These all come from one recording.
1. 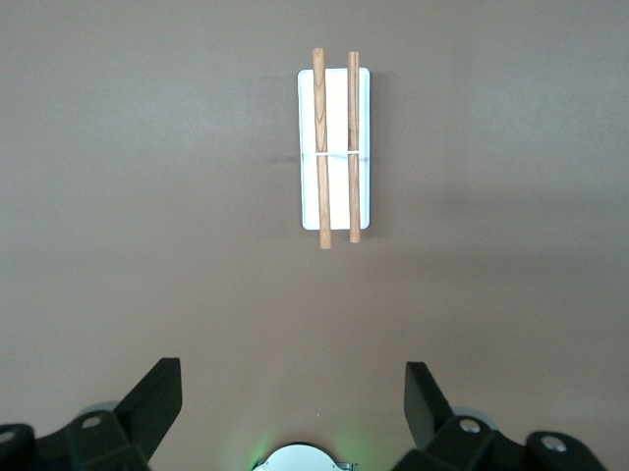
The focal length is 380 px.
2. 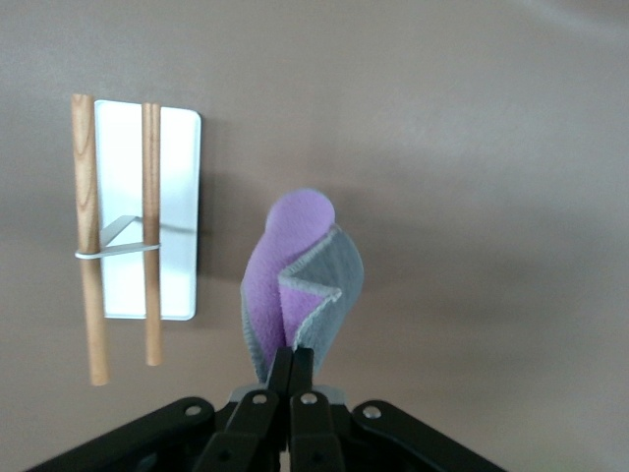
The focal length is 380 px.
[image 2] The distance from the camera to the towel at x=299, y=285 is one hundred seventy-six millimetres.
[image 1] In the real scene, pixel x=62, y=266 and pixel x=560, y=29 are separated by eight hundred seventy-three millimetres, point to point.
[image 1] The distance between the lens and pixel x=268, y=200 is six hundred seventeen millimetres.
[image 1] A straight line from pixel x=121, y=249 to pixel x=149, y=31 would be three hundred fifty millimetres long.
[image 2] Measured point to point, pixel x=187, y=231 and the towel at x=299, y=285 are two hundred ninety-five millimetres apart.
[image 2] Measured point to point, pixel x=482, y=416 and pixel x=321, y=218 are five hundred fifty-two millimetres apart.
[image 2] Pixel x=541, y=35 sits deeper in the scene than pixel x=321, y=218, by two hundred thirty-nine millimetres.
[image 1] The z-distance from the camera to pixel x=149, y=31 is five hundred sixty-eight millimetres.
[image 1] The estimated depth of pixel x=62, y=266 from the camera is six hundred sixty millimetres.
